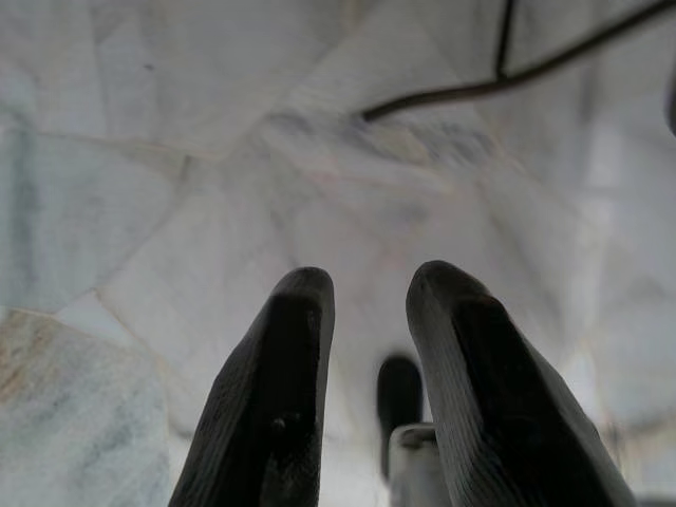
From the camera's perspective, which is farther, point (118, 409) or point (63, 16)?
point (63, 16)

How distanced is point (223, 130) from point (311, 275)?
30.26 inches

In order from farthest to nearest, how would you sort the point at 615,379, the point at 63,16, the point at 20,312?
the point at 63,16
the point at 20,312
the point at 615,379

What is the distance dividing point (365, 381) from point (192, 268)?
342 millimetres

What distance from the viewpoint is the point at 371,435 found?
66.9 cm

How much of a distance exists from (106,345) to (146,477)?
8.79 inches

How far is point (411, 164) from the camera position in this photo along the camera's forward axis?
726 mm

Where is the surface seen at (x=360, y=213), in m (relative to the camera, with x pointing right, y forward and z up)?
(0.033, 0.713, 0.064)

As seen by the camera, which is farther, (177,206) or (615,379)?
(177,206)

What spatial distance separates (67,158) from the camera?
0.822m

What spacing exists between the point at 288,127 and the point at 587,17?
59.2cm

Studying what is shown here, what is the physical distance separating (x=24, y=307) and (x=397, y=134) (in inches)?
28.13

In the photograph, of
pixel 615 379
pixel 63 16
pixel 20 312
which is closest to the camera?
pixel 615 379

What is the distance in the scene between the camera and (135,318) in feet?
2.385

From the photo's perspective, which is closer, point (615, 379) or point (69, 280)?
point (615, 379)

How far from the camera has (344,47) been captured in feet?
2.693

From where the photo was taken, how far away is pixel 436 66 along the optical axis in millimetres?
791

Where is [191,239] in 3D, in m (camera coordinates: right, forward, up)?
(-0.255, 0.744, 0.024)

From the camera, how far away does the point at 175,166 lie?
793mm

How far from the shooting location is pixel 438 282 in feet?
0.279

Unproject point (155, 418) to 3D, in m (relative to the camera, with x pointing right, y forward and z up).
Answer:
(-0.300, 0.702, -0.269)

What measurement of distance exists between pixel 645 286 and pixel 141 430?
83.8 centimetres

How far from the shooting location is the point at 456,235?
0.698 metres
